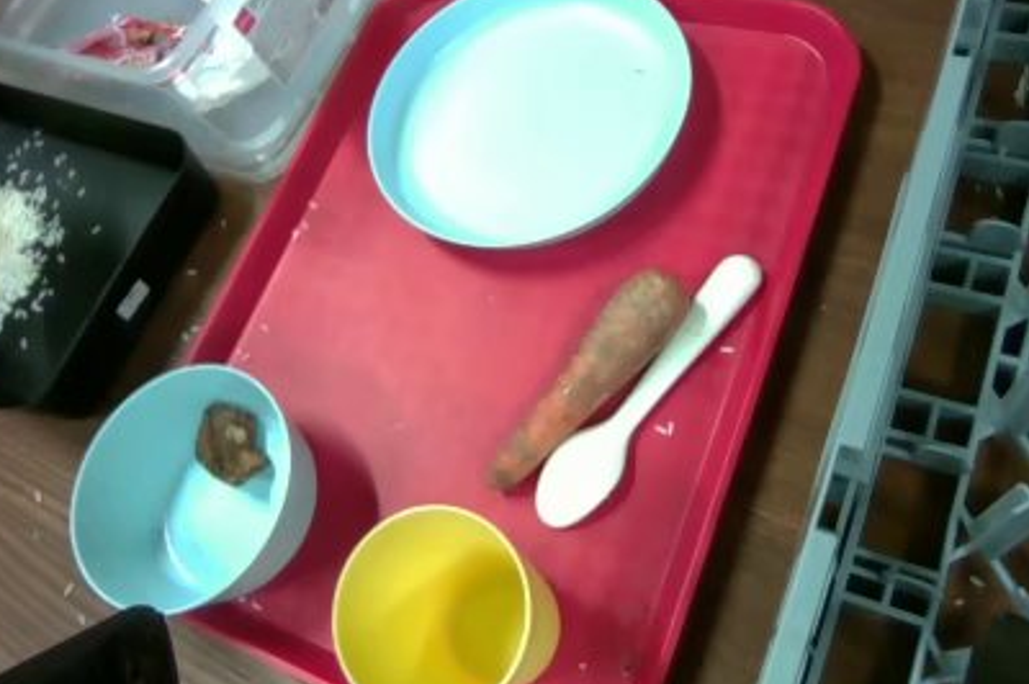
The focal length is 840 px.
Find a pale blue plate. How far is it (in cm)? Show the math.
Pixel: (536, 88)
Opposite edges: (374, 108), (685, 108)
Span in pixels = 685 - 374 = 311 px
Physical span ≈ 18.2 cm
Distance from the camera = focal length · physical span / span in pixels = 840 · 18.2 / 311 = 49.2 cm
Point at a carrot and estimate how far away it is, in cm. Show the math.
Pixel: (639, 320)
Opposite edges: (499, 487), (672, 280)
Span in pixels = √((672 - 499)² + (487 - 280)²) = 270 px
Physical span ≈ 12.4 cm
Distance from the camera = focal length · physical span / span in pixels = 840 · 12.4 / 270 = 38.6 cm
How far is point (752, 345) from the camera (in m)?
0.388
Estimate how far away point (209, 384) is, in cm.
41.8
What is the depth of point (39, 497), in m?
0.468
